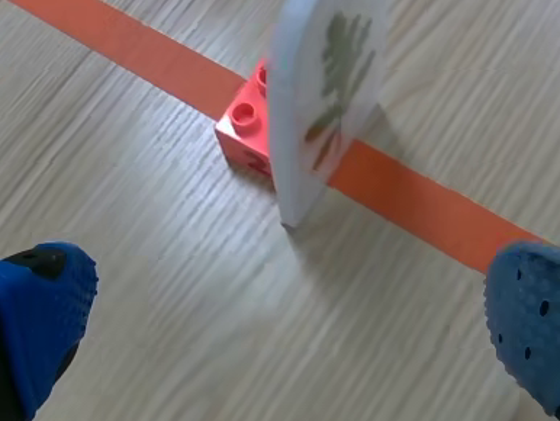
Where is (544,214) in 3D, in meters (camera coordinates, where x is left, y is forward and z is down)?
(-0.088, 0.194, 0.001)

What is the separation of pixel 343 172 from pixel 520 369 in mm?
110

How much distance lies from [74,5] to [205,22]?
61 millimetres

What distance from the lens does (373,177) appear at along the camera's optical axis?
20.5 centimetres

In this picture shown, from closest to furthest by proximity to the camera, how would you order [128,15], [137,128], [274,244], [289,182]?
1. [289,182]
2. [274,244]
3. [137,128]
4. [128,15]

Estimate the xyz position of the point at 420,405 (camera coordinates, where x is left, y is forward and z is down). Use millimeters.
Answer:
(-43, 176, 61)

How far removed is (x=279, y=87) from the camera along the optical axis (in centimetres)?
12.6

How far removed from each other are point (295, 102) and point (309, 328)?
0.087m

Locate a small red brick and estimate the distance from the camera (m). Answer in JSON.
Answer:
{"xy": [244, 134], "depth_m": 0.193}

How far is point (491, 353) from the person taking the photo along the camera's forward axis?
180 mm

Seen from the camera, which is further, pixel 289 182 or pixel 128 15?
pixel 128 15

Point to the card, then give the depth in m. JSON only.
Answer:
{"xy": [330, 66], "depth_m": 0.138}

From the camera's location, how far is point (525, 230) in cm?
19.3

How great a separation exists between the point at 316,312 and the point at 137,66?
4.91 inches

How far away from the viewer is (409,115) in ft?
0.697

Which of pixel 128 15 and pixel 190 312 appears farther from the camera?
pixel 128 15

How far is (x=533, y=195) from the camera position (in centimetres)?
19.7

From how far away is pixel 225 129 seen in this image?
196 mm

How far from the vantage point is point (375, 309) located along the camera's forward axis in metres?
0.188
